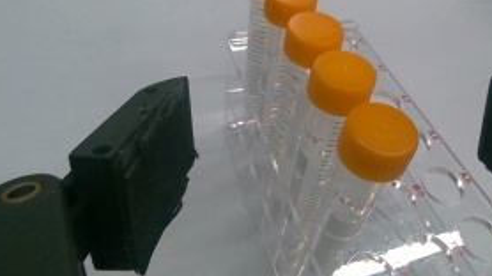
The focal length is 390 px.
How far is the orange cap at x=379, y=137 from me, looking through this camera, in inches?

Somewhere near 4 in.

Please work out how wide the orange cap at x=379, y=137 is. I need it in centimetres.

My estimate is 2 cm.

